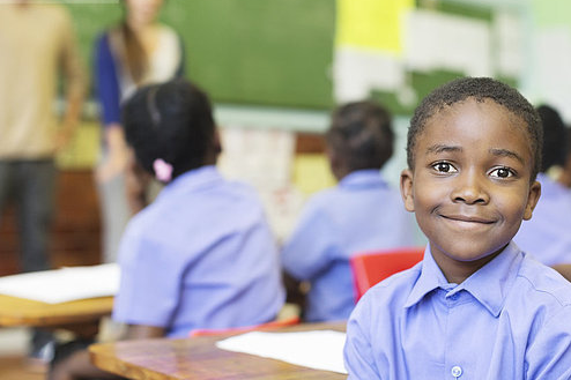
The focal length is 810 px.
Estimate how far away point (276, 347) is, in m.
1.464
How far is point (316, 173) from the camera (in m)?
5.461
